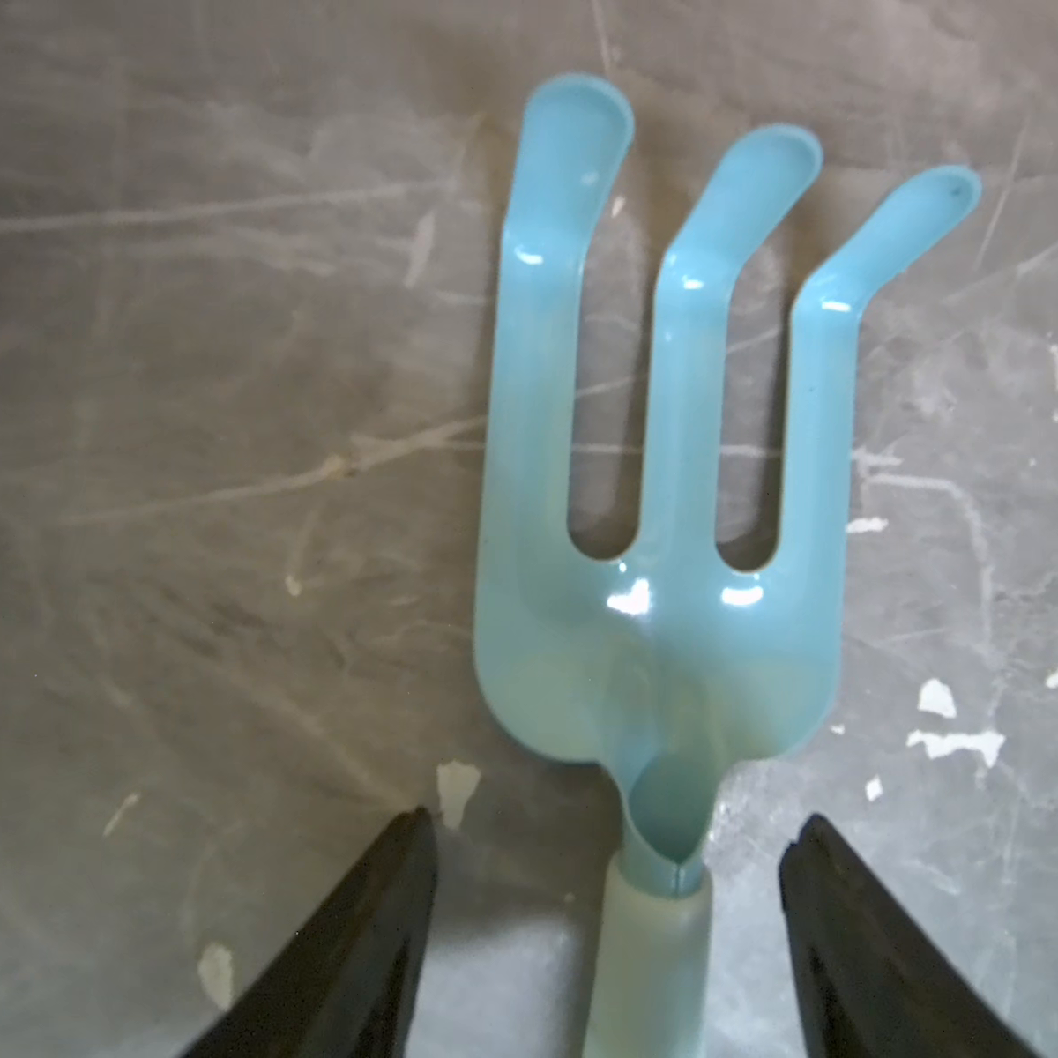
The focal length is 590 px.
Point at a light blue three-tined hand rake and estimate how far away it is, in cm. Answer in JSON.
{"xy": [637, 699], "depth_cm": 9.8}
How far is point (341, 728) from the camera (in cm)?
9.4
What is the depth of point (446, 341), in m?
0.094
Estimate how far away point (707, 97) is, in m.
0.101
